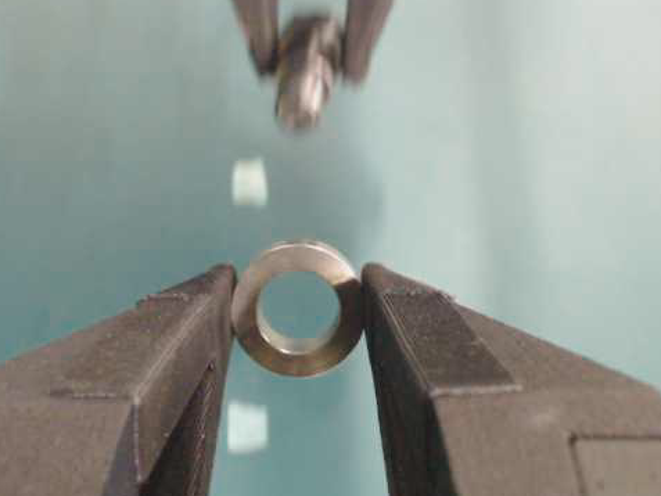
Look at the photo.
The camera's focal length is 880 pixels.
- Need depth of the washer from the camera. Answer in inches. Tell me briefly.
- Approximately 11.6 inches.
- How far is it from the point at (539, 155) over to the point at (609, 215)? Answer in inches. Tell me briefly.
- roughly 1.3 inches
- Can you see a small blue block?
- No.
